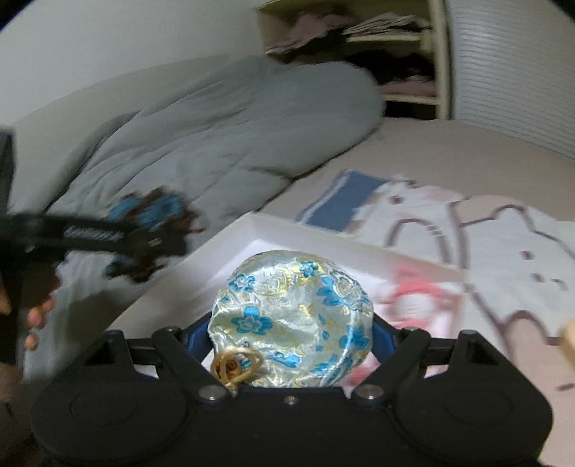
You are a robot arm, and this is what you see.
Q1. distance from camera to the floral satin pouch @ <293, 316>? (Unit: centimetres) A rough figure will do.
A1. around 11 centimetres

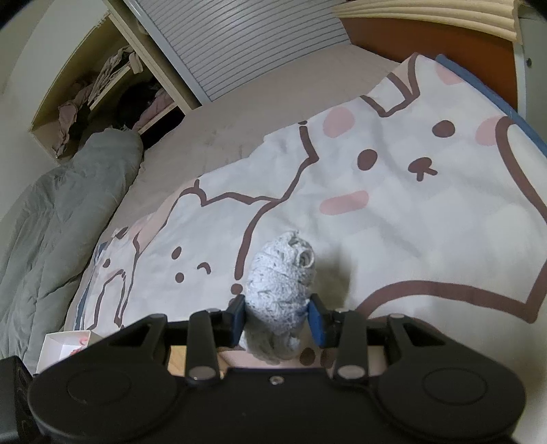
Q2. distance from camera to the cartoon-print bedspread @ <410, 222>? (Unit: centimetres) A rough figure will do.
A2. around 18 centimetres

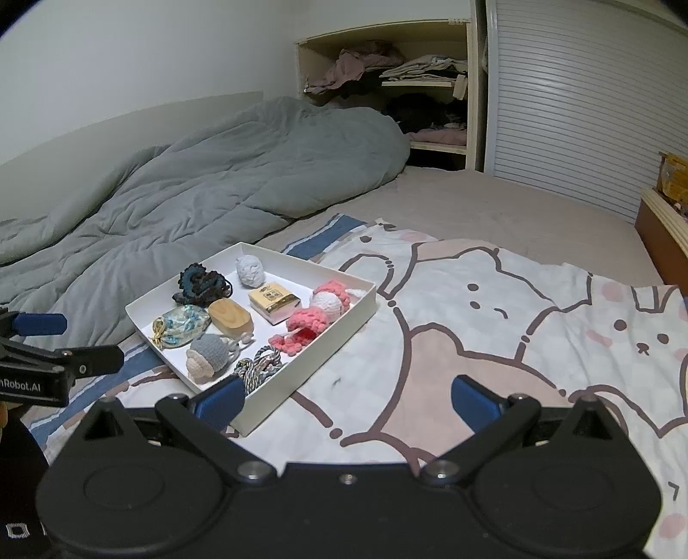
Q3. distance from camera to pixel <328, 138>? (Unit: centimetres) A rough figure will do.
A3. around 96 centimetres

